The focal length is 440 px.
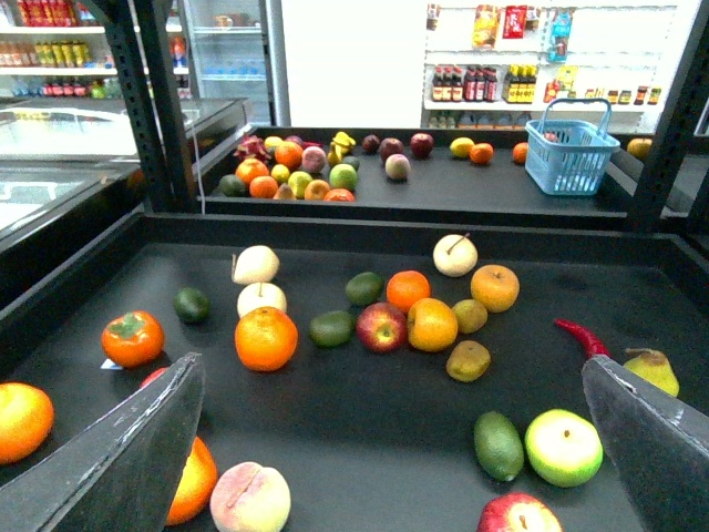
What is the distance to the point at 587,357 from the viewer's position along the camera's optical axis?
27.74 inches

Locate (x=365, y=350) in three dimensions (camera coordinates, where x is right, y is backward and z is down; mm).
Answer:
(17, -729, 131)

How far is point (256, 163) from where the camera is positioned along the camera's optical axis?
4.717ft

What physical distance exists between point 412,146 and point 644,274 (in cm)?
91.4

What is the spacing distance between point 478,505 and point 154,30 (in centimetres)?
100.2

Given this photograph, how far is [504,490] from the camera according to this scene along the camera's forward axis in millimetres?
518

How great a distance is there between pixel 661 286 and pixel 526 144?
0.79m

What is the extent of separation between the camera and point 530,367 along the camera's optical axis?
688mm

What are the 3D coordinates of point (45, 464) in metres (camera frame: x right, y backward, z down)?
(-0.045, -0.064, 0.028)

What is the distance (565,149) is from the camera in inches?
48.53

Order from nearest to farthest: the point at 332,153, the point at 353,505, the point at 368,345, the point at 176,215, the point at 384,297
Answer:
the point at 353,505, the point at 368,345, the point at 384,297, the point at 176,215, the point at 332,153

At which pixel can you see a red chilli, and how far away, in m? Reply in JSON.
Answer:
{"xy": [581, 337], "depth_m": 0.729}

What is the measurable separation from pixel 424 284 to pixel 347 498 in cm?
39.6

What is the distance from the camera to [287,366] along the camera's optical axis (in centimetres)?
70.1

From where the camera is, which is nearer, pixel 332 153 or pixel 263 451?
pixel 263 451

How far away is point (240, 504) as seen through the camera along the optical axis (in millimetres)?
433

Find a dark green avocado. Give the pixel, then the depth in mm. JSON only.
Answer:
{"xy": [497, 444], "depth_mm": 527}

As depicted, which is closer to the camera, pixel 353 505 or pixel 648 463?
pixel 648 463

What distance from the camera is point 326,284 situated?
897mm

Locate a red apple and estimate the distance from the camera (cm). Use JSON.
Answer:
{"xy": [382, 327], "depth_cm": 70.3}
